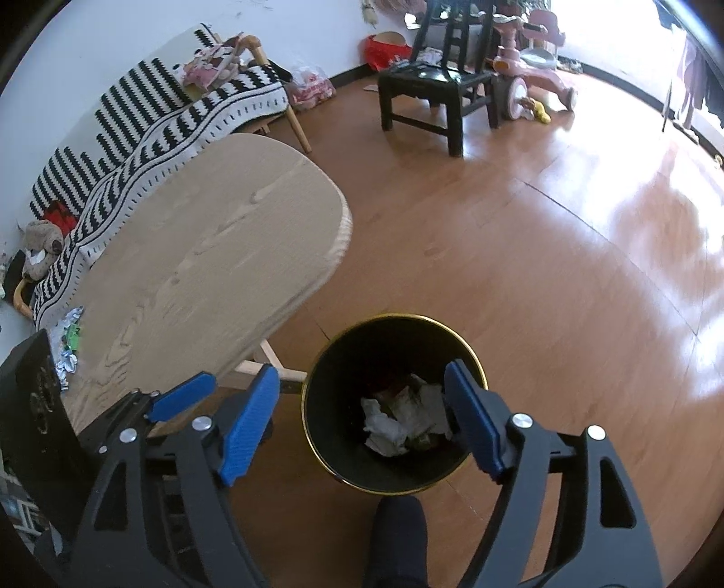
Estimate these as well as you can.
which is deeper the surface at [314, 106] or the surface at [373, 234]
the surface at [314, 106]
Camera-to-surface at [282, 472] range?
54 cm
Distance between the surface at [421, 174] and the surface at [373, 234] please
31 cm
camera to the surface at [254, 88] distance pls
77 cm
How far away does the surface at [471, 426] sit from the point where this was shot?
8 cm
What's the z-distance of the surface at [421, 174] from the camera?
89 cm
Depth reading at the surface at [552, 196]?
72 cm
I'm wondering how far the surface at [314, 106] is from the surface at [471, 426].
196 cm
